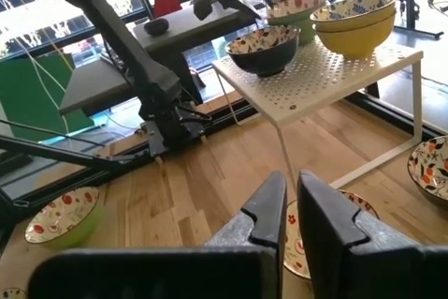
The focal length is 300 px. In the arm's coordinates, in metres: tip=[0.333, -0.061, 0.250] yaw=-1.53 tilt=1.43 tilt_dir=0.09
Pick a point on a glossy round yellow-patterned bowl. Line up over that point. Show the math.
Glossy round yellow-patterned bowl: at (354, 42)
Where the gripper would land: below the image
Offset right in the image ≈ 0.098 m
Offset up in the image ≈ 0.329 m
Image right, in the arm's axes = (cos(yaw), sin(yaw)) = (cos(-1.53), sin(-1.53)) = (0.041, -0.999)
Image up, in the arm's axes = (-sin(yaw), cos(yaw)) = (0.999, 0.041)
Move = offset right × image right + offset up × image up = 0.098 × (0.041, -0.999) + 0.329 × (0.999, 0.041) = (0.333, -0.084) m
Goal = tip + move = (0.333, -0.061) + (0.333, -0.084) = (0.666, -0.145) m
Length of the move = √(0.333² + (-0.084)²) = 0.343 m
Lined up to begin with (within 0.02 m)? 0.343 ≥ 0.02, so no
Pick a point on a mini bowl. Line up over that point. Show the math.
Mini bowl: at (262, 51)
Where the gripper would land: below the image
Offset right in the image ≈ -0.026 m
Offset up in the image ≈ 0.343 m
Image right, in the arm's axes = (cos(yaw), sin(yaw)) = (cos(-1.53), sin(-1.53)) = (0.041, -0.999)
Image up, in the arm's axes = (-sin(yaw), cos(yaw)) = (0.999, 0.041)
Move = offset right × image right + offset up × image up = -0.026 × (0.041, -0.999) + 0.343 × (0.999, 0.041) = (0.342, 0.040) m
Goal = tip + move = (0.333, -0.061) + (0.342, 0.040) = (0.675, -0.021) m
Length of the move = √(0.342² + 0.040²) = 0.344 m
Lined up to begin with (within 0.02 m)? 0.344 ≥ 0.02, so no
